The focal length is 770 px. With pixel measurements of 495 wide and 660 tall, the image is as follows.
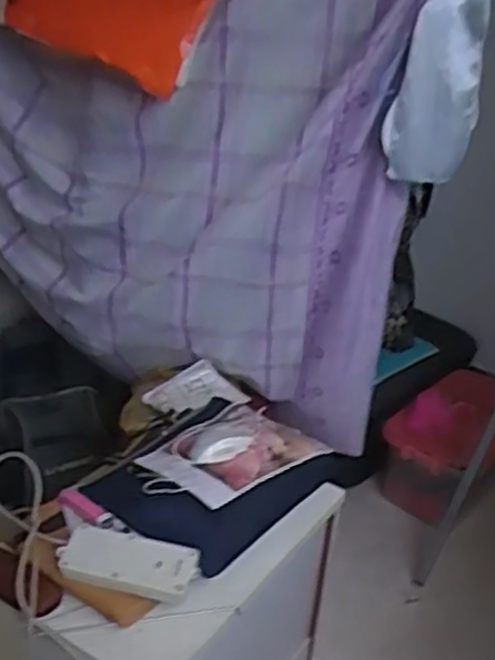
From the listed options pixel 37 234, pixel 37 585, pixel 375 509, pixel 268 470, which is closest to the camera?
pixel 37 585

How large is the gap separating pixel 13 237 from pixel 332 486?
0.880m

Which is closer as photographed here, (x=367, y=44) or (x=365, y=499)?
(x=367, y=44)

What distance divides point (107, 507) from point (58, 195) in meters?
0.693

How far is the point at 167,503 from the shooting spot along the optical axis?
3.767 ft

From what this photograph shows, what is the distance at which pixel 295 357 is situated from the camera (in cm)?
163.5

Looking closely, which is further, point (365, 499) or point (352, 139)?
point (365, 499)

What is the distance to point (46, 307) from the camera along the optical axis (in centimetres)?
170.3

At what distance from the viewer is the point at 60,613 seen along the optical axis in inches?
40.04

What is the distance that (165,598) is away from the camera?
994 millimetres

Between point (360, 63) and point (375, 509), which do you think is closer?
point (360, 63)

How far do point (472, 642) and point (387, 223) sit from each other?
866mm

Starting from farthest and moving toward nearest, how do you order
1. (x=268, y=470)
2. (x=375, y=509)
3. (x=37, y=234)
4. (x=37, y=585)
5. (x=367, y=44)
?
(x=375, y=509)
(x=37, y=234)
(x=367, y=44)
(x=268, y=470)
(x=37, y=585)

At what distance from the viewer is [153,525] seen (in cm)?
111.3

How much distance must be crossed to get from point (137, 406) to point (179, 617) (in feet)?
2.119

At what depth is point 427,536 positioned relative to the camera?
176.3 centimetres

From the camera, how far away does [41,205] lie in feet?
5.297

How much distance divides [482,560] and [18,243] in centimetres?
122.2

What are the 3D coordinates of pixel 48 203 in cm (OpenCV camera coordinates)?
(-39.0, -24.1, 160.3)

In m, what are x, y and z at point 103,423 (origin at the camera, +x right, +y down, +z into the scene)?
(-0.324, 0.212, 1.752)

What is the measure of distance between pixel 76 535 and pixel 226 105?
88.2cm

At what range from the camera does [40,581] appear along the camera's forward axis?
1.026 m

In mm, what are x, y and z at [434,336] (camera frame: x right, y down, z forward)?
(515, 20, 2131)
